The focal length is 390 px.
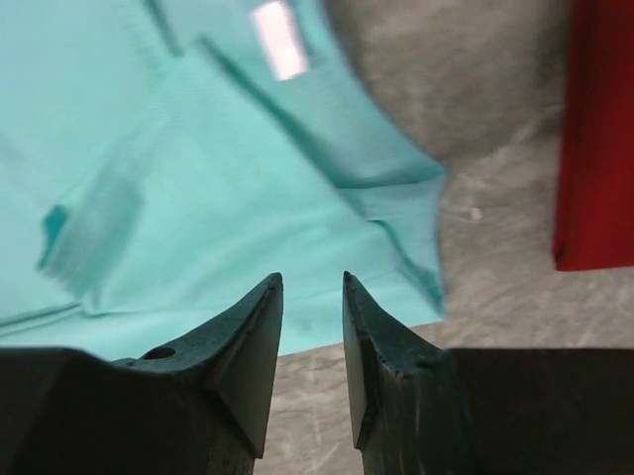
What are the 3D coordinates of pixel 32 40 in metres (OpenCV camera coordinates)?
(-0.130, -0.087, 0.171)

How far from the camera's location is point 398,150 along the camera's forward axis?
0.181 meters

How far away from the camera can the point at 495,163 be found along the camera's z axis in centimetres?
18.0

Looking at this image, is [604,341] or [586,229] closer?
[586,229]

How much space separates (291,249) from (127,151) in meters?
0.097

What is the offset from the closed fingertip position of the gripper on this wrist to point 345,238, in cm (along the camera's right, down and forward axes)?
(1.6, -1.7, 5.8)

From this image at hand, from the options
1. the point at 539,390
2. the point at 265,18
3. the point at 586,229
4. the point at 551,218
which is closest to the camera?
the point at 539,390

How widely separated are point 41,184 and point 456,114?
0.706 ft

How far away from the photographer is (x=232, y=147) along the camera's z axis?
0.616ft

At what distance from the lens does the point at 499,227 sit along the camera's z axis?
0.196m

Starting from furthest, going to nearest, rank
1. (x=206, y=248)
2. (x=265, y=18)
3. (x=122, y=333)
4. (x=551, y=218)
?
(x=122, y=333) > (x=206, y=248) > (x=551, y=218) > (x=265, y=18)

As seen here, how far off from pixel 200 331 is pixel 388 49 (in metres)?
0.133

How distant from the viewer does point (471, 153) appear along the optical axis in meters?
0.179

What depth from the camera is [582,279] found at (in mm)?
207

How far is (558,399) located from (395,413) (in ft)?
0.089

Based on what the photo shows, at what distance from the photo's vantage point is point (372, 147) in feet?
0.596

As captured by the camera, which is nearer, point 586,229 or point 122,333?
point 586,229

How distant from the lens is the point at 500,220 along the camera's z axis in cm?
19.4

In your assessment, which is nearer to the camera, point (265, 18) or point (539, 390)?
point (539, 390)

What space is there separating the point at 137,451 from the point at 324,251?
0.168 meters

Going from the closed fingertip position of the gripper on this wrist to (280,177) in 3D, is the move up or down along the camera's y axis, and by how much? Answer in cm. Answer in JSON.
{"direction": "up", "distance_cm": 4.7}

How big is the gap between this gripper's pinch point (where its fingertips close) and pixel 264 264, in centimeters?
7.6

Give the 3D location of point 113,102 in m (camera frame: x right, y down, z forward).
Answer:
(-0.100, -0.063, 0.182)

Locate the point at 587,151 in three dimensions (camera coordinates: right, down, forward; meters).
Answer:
(0.106, -0.034, 0.156)

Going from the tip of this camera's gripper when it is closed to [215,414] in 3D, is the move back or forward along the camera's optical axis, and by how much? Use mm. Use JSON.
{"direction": "back", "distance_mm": 84}

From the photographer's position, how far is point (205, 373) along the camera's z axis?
0.062m

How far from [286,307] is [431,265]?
3.46 inches
